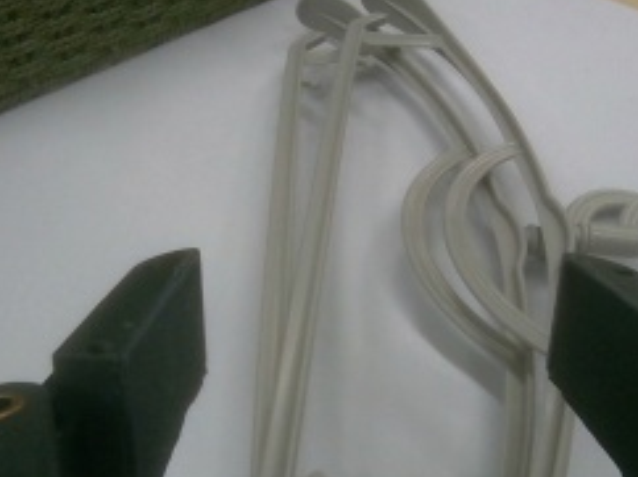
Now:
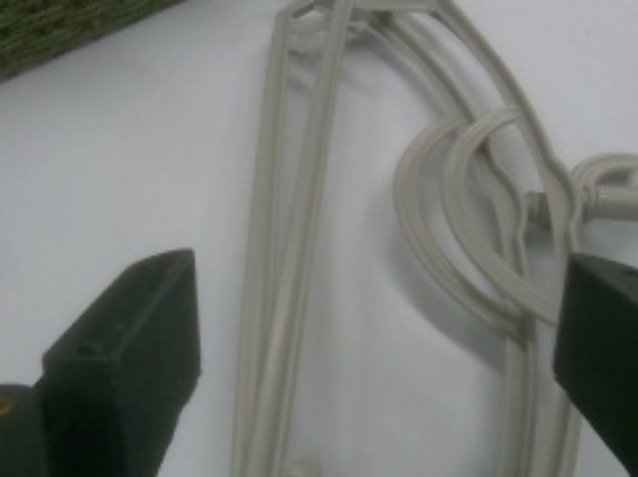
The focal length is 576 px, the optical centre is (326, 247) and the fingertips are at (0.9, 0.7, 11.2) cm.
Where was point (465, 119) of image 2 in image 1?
[468, 154]
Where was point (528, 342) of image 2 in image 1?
[526, 373]
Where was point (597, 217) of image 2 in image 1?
[589, 252]
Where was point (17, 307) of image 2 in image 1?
[37, 320]
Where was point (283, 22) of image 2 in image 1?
[296, 53]
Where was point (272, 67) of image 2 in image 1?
[286, 97]
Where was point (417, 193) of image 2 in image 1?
[423, 223]
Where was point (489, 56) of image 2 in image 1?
[490, 93]
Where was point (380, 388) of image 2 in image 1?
[386, 410]
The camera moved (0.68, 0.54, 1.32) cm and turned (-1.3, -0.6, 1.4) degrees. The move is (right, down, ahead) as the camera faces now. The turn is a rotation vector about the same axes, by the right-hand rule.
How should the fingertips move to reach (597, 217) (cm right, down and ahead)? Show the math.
In image 1: (589, 252)
Lens distortion: small
Without the rotation = (589, 252) rotated by (1.3, 0.6, -1.4) degrees = (596, 232)
Disparity in y = 232 - 217 = 15 px
Pixels from centre = 232 - 247 = -15 px
Depth = (focal length * move down - pixels from centre * move ahead) / disparity = (576 * 0.54 - (-15) * 1.32) / 15 = (311.04 - (-19.8)) / 15 = 330.84 / 15 = 22.1 cm
Right of the camera = (x - centre x) * depth / focal length = (597 - 326) * 22.1 / 576 = 10.4 cm
Down from the camera = (y - centre y) * depth / focal length = (217 - 247) * 22.1 / 576 = -1.2 cm
From the fingertips = (right, down, depth) - fingertips = (10.4, -1.2, 22.1) - (0.9, 0.7, 11.2) = (9.5, -1.9, 10.9) cm
If I closed now, would that point be between the fingertips? no
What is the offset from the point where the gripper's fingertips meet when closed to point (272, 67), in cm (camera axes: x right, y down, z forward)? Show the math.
In image 1: (286, 97)
Lens distortion: small
Without the rotation = (286, 97) rotated by (1.3, 0.6, -1.4) degrees = (288, 84)
Disparity in y = 84 - 67 = 17 px
Pixels from centre = 84 - 247 = -163 px
Depth = (focal length * move down - pixels from centre * move ahead) / disparity = (576 * 0.54 - (-163) * 1.32) / 17 = (311.04 - (-215.16)) / 17 = 526.2 / 17 = 31.0 cm
Right of the camera = (x - centre x) * depth / focal length = (272 - 326) * 31.0 / 576 = -2.9 cm
Down from the camera = (y - centre y) * depth / focal length = (67 - 247) * 31.0 / 576 = -9.7 cm
From the fingertips = (right, down, depth) - fingertips = (-2.9, -9.7, 31.0) - (0.9, 0.7, 11.2) = (-3.8, -10.4, 19.8) cm
If I closed now, would that point be between the fingertips? no
